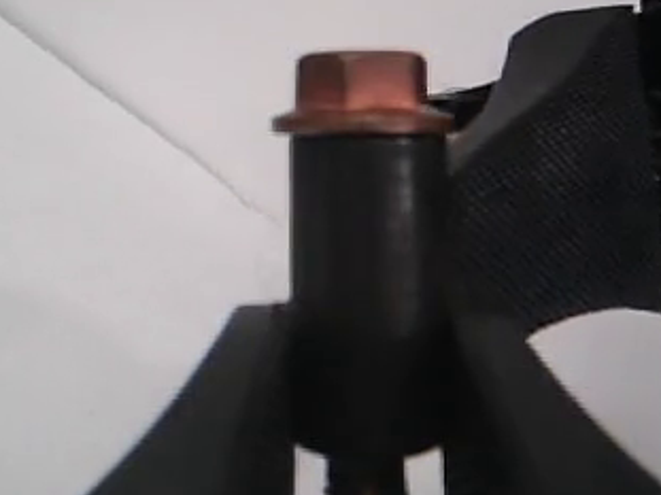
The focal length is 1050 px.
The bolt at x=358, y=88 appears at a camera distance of 11 cm.
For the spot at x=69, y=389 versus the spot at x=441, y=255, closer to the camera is the spot at x=441, y=255.
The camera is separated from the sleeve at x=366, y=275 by 11 cm.
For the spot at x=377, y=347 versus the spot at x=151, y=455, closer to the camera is the spot at x=151, y=455.
